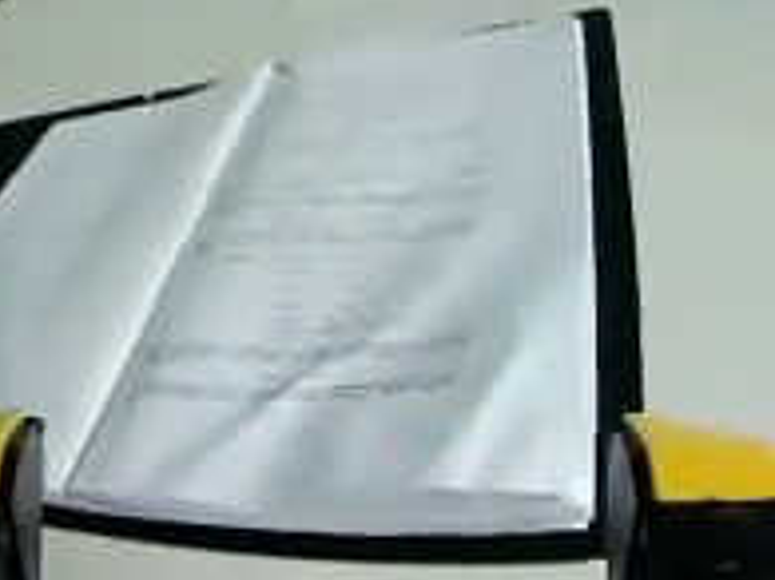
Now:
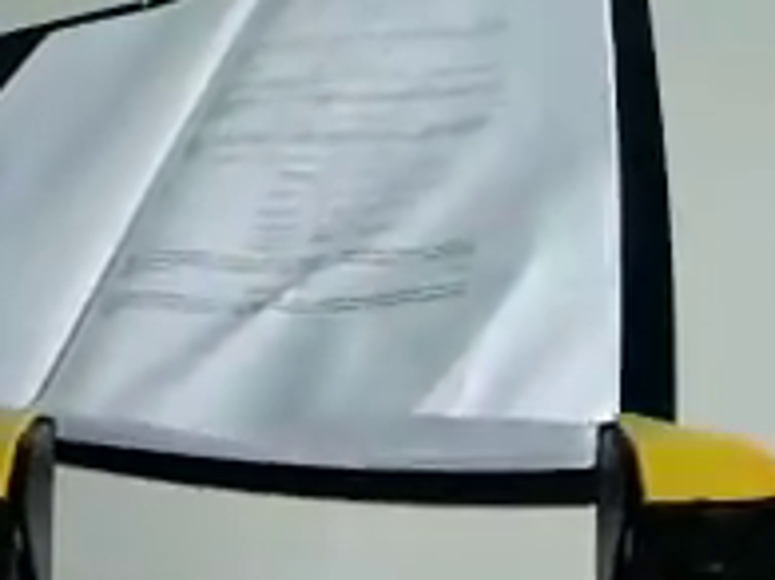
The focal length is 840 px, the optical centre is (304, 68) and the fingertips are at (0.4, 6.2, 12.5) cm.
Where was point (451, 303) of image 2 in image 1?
[447, 390]
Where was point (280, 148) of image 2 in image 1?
[286, 247]
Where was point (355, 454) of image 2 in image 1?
[367, 523]
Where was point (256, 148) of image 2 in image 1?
[264, 247]
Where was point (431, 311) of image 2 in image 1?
[429, 398]
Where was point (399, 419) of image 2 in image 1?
[404, 491]
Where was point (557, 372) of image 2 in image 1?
[543, 449]
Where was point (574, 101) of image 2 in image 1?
[555, 201]
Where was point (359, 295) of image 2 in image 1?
[364, 384]
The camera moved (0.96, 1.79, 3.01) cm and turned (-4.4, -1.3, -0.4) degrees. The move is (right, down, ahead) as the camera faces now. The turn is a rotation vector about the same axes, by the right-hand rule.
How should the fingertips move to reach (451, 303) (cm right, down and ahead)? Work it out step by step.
Same point in image 1: (447, 390)
Lens distortion: too large to triangulate
Depth by eye ≈ 23.1 cm
Right of the camera ≈ 4.2 cm
Down from the camera ≈ 6.7 cm
From the fingertips = (right, down, depth) - fingertips = (4.2, 6.7, 23.1) - (0.4, 6.2, 12.5) = (3.8, 0.5, 10.6) cm
Between the fingers? no
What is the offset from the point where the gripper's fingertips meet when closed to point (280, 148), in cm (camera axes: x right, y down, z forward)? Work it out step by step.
Same point in image 1: (286, 247)
Lens distortion: too large to triangulate
Depth by eye ≈ 33.1 cm
Right of the camera = (x - centre x) · depth / focal length = (280 - 304) · 33.1 / 840 = -0.9 cm
Down from the camera = (y - centre y) · depth / focal length = (148 - 68) · 33.1 / 840 = 3.2 cm
From the fingertips = (right, down, depth) - fingertips = (-0.9, 3.2, 33.1) - (0.4, 6.2, 12.5) = (-1.3, -3.0, 20.6) cm
Between the fingers? no
